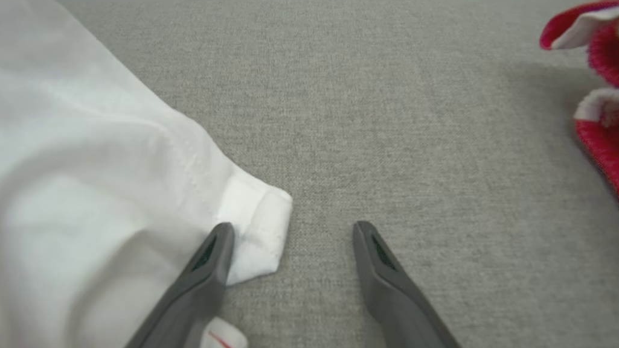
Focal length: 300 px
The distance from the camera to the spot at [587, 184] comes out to 11.5 cm.
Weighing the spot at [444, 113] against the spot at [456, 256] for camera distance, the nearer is the spot at [456, 256].
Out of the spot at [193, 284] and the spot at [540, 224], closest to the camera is the spot at [193, 284].
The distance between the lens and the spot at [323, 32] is 18.1 cm.
